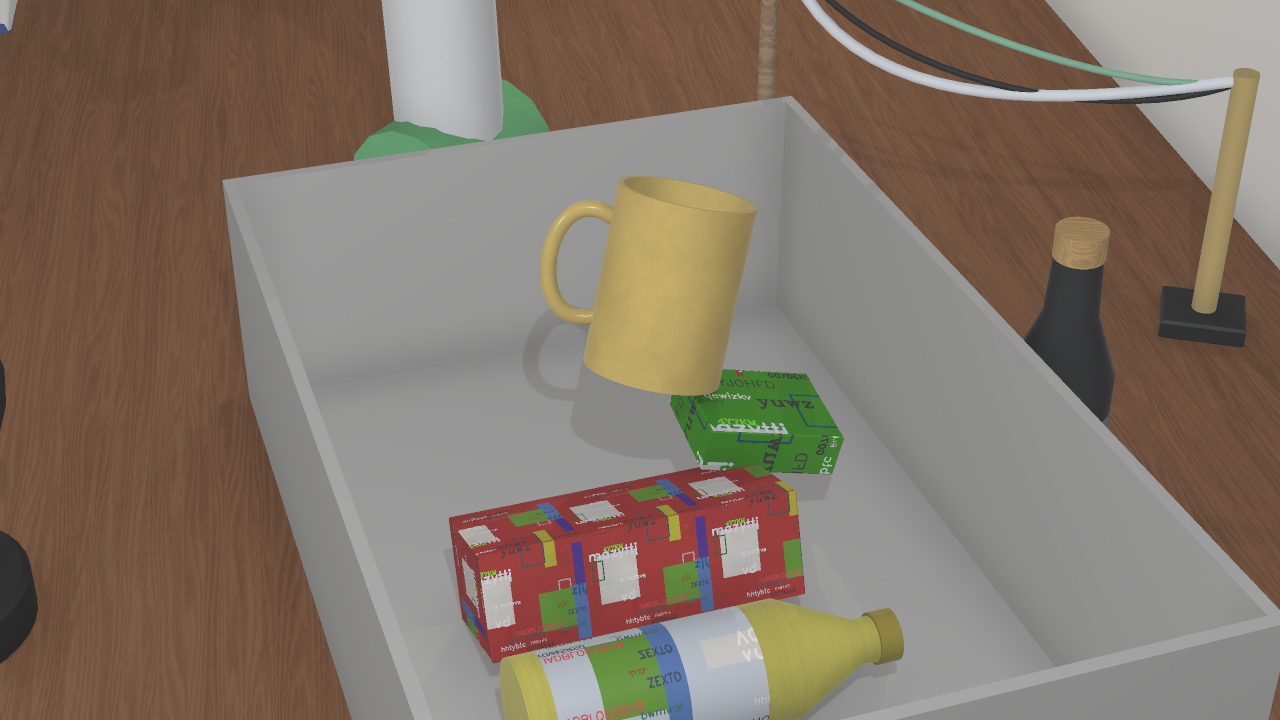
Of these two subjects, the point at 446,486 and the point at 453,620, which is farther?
the point at 446,486

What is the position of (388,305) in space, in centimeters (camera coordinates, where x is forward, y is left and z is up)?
(136.3, 17.4, 3.8)

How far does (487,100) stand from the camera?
139.4 cm

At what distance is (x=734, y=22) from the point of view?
1.928m

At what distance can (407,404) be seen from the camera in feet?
4.467

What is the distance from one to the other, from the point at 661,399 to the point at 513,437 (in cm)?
11.0

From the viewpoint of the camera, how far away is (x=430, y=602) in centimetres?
118.4

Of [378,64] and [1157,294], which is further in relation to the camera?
[378,64]

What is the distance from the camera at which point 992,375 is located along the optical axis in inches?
45.23

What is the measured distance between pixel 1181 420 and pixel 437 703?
564mm

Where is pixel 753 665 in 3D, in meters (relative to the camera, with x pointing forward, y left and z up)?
(1.050, -0.060, -0.163)

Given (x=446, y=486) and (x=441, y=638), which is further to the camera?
(x=446, y=486)

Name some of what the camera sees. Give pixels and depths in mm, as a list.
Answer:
- bottle (701, 666): 1044 mm

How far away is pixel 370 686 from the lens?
99.1 centimetres

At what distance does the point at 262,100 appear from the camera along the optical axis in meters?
1.776

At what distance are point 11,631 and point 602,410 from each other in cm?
41.9

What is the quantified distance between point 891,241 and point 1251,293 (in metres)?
0.391

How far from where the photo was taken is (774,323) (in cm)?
145.2
